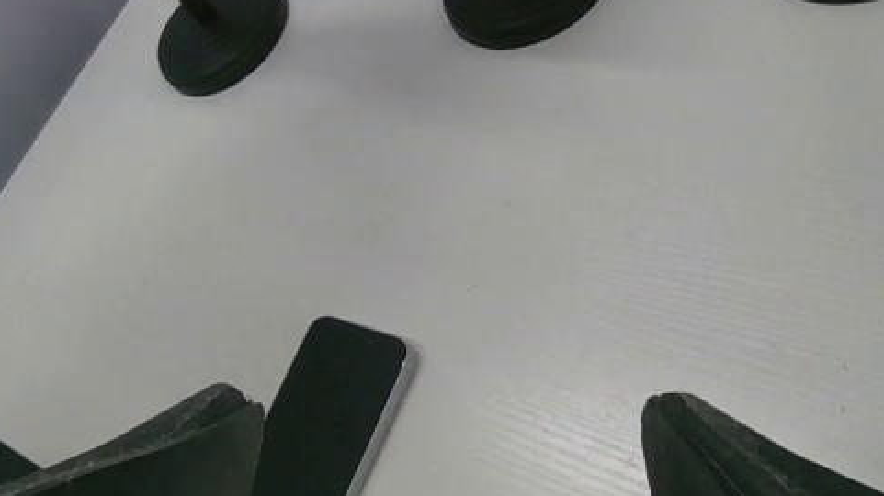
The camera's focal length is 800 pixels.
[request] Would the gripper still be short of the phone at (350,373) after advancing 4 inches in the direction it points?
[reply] Yes.
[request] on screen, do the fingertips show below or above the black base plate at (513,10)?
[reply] Below.
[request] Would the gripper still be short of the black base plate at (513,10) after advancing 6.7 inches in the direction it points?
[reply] Yes.
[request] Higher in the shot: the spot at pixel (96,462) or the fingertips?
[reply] The fingertips.
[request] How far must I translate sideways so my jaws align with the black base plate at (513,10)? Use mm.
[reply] Right by 33 millimetres.
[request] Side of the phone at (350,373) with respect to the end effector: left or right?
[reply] Left.
